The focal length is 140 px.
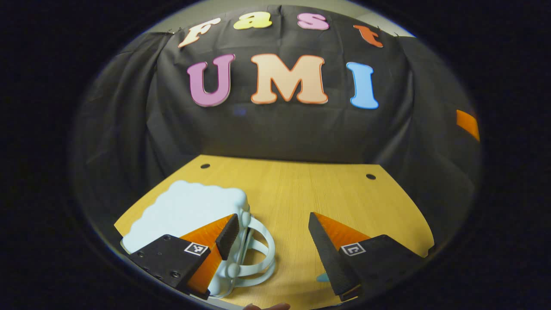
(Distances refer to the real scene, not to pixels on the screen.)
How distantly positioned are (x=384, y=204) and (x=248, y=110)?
0.698 m

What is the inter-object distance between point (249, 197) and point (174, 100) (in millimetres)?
703

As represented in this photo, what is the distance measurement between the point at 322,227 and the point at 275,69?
61.3cm

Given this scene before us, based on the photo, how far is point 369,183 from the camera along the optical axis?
474 millimetres

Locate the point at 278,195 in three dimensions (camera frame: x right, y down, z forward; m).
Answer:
(0.010, 0.143, 0.446)

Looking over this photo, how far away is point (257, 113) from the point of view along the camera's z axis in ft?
1.905

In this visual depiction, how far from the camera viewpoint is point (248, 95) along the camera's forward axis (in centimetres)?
53.6

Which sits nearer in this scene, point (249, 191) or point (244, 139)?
point (249, 191)

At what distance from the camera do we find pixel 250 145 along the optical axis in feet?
2.184

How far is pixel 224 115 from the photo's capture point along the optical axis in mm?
589

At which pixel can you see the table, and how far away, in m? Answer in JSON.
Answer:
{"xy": [301, 189], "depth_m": 0.472}

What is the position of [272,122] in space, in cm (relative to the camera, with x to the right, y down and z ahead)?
(-1.4, -17.7, 60.0)

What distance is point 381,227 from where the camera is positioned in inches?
10.24

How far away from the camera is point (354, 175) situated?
53.9 cm

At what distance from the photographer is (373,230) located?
0.257 m

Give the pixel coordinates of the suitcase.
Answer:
(185, 209)

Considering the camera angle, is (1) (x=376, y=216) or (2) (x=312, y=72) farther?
(2) (x=312, y=72)

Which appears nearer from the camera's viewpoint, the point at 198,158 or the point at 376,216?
the point at 376,216

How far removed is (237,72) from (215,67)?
12.3 centimetres
